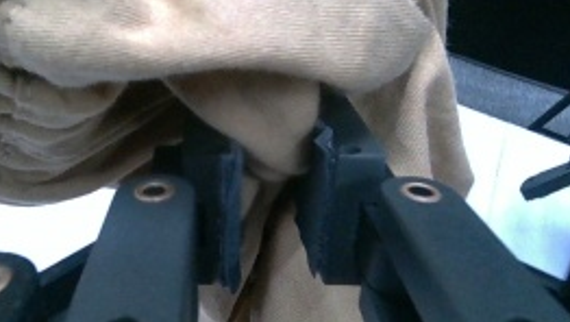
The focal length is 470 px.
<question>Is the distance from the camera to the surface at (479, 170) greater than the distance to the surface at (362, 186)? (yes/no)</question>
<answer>Yes.</answer>
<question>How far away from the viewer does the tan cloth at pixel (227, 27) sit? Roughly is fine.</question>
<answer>About 0.08 meters from the camera.</answer>
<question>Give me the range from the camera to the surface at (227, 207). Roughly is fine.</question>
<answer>It's about 0.09 meters away.</answer>
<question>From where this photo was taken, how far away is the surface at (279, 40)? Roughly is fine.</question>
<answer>Roughly 0.08 meters from the viewpoint.</answer>
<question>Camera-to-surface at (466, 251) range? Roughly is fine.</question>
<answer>Depth: 0.07 meters.</answer>
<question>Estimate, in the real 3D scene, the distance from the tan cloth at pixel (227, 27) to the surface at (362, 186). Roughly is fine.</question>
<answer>That's roughly 0.04 meters.</answer>
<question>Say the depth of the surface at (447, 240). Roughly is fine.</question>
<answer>About 0.07 meters from the camera.</answer>
